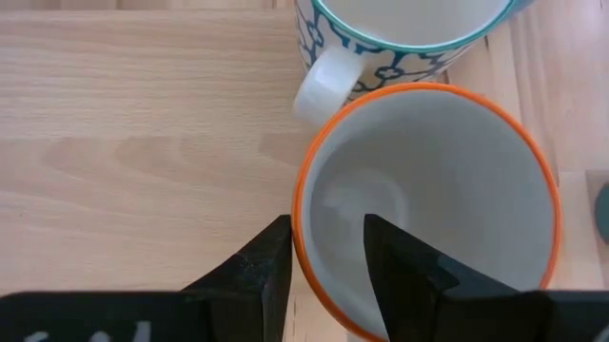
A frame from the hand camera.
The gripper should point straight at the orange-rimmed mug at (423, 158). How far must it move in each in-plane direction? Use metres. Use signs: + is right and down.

[0.041, -0.016]

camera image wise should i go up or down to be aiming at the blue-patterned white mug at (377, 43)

up

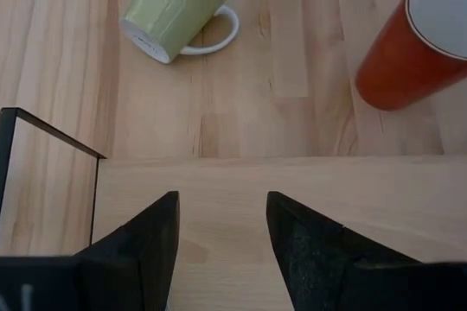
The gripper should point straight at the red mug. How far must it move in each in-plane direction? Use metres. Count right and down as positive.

[0.176, -0.058]

